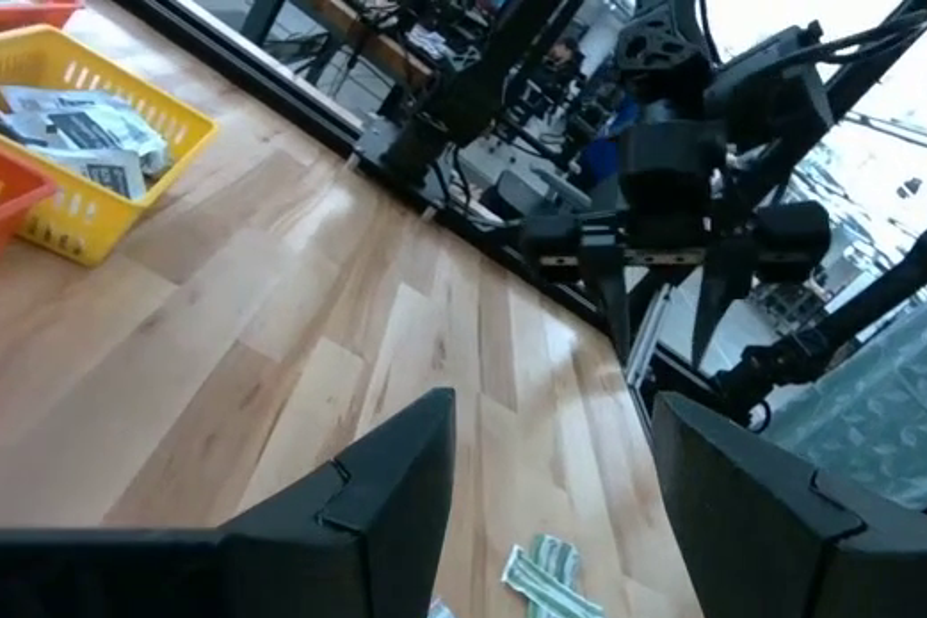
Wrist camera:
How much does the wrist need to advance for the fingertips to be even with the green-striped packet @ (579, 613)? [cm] 17.6
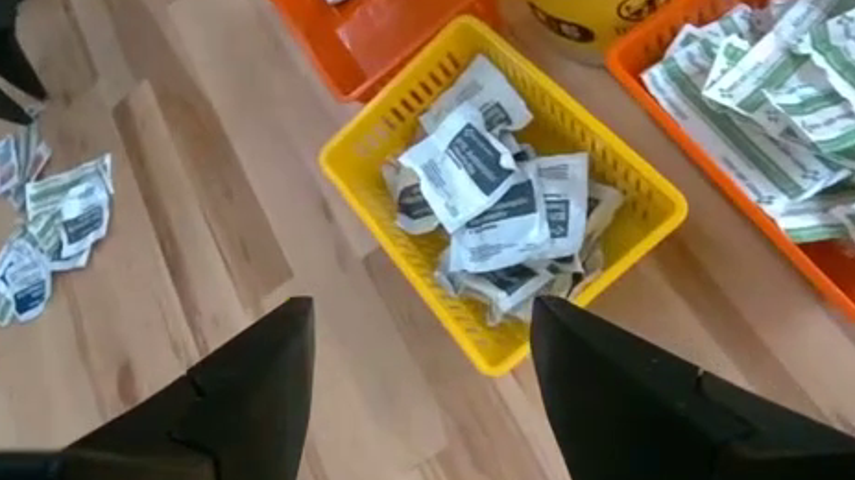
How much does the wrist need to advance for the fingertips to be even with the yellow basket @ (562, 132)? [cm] 20.4
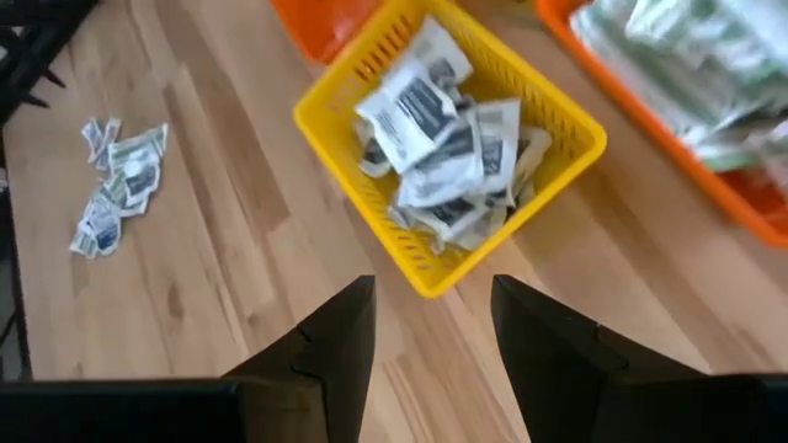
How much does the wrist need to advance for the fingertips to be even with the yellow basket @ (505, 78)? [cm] 13.6
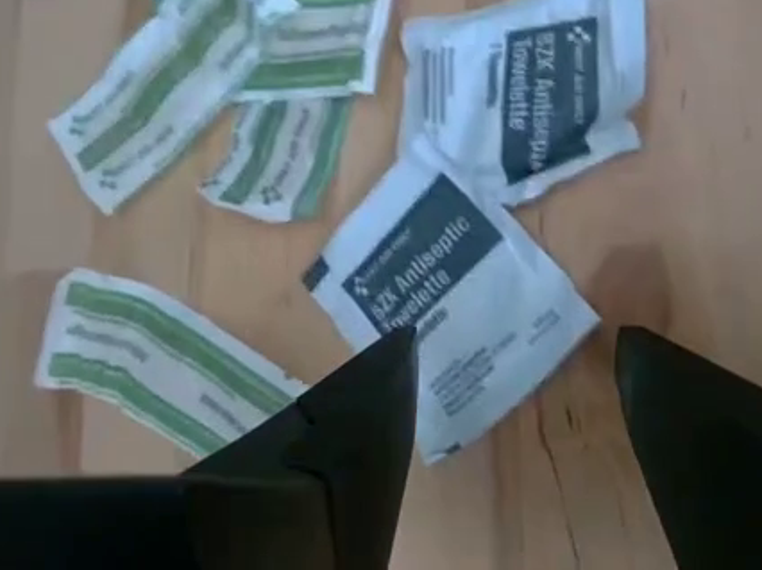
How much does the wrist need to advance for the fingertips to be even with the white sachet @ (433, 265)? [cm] 2.6
